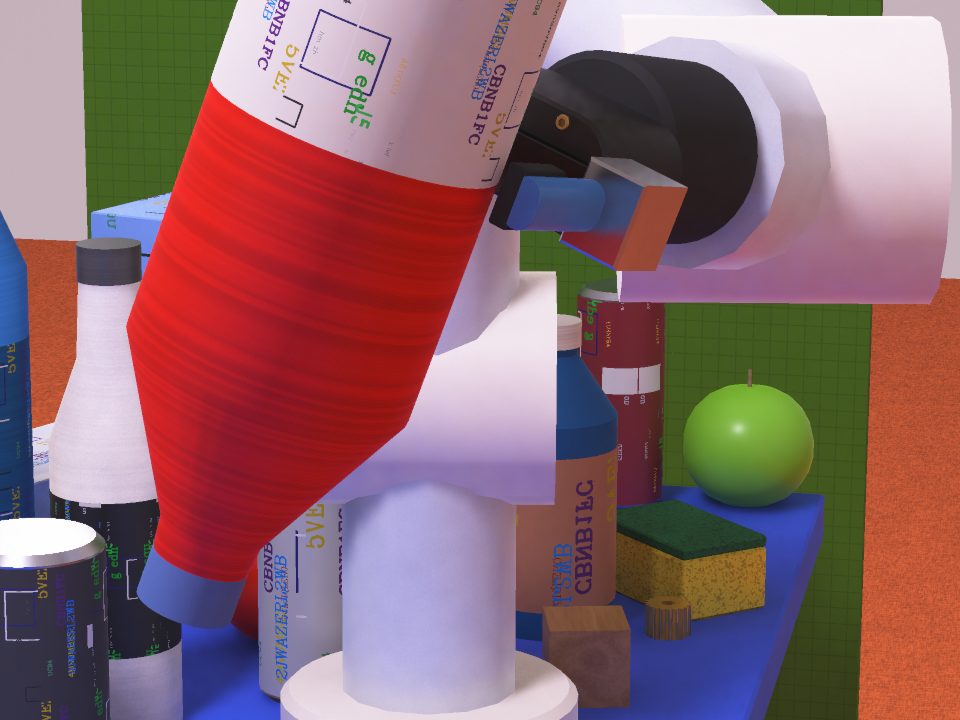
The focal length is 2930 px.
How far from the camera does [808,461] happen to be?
5.751 feet

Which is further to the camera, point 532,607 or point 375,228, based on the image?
point 532,607

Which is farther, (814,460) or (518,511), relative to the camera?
(814,460)

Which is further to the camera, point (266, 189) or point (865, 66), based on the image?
point (865, 66)

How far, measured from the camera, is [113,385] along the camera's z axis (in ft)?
4.410

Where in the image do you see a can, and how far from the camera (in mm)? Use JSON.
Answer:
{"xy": [628, 382], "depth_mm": 1736}

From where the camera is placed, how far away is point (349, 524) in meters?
1.310

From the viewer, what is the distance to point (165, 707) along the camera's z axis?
1.380 m

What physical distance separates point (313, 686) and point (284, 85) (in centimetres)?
58.2

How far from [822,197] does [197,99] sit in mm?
1089

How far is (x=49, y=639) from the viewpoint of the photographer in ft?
4.089

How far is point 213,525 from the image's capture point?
85.7 cm

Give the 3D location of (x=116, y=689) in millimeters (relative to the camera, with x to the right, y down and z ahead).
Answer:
(-169, 154, 1365)

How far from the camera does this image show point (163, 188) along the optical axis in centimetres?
206.9

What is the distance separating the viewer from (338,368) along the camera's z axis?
32.43 inches

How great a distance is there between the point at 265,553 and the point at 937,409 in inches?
141.18

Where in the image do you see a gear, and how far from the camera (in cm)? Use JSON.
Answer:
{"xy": [667, 618], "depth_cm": 151.7}

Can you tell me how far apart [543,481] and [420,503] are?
5.5cm

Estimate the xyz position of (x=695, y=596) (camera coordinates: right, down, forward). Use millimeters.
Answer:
(114, 125, 1546)
